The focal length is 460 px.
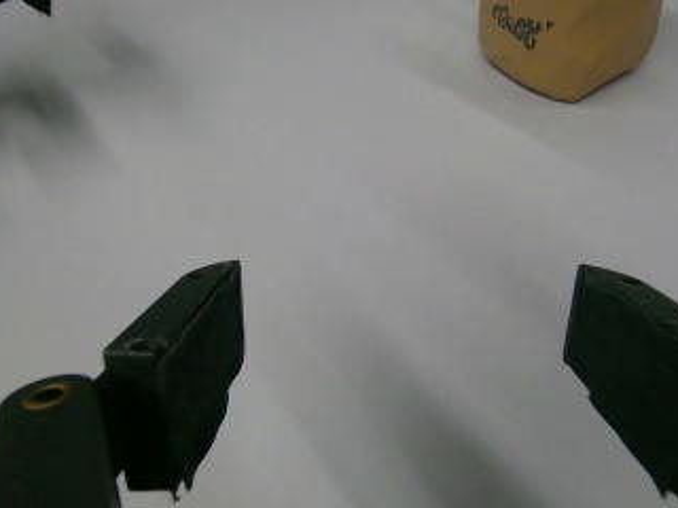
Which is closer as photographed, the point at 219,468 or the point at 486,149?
the point at 219,468

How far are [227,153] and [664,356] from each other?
0.23 meters

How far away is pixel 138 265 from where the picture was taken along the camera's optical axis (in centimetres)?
22.5

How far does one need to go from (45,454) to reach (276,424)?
0.12 m

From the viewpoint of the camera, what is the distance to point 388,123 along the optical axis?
242 mm

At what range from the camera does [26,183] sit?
0.29 metres

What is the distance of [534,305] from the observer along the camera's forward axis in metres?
0.17

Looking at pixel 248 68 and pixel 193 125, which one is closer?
pixel 193 125

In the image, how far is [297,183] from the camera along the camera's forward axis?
0.23 m

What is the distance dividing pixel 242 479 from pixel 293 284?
2.99 inches

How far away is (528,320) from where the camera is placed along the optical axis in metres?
0.16

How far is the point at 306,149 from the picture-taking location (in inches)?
9.67

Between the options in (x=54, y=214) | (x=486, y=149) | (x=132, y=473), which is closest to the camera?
(x=132, y=473)

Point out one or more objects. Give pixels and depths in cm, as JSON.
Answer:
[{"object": "cup", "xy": [568, 43], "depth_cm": 19.9}]

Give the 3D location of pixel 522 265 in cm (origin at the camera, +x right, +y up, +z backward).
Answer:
(7.1, -0.5, -17.6)

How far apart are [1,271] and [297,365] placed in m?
0.18

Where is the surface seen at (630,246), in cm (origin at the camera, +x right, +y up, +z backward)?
(11.1, 0.3, -17.0)

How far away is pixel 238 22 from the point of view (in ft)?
1.15
